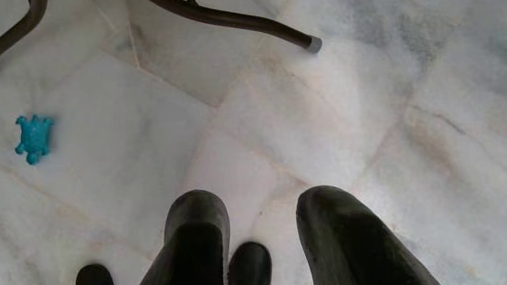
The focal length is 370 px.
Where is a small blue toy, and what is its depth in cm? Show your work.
Position in the image: (35, 139)
Edges: (28, 161), (35, 115)
Span in pixels = √((35 − 28)² + (161 − 115)²) = 47 px
Real span ≈ 8.6 cm
Depth = focal length × real span ÷ span in pixels = 370 × 8.6 ÷ 47 = 67.7 cm
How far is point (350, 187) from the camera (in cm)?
63.4
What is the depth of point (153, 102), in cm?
67.2
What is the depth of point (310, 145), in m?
0.64
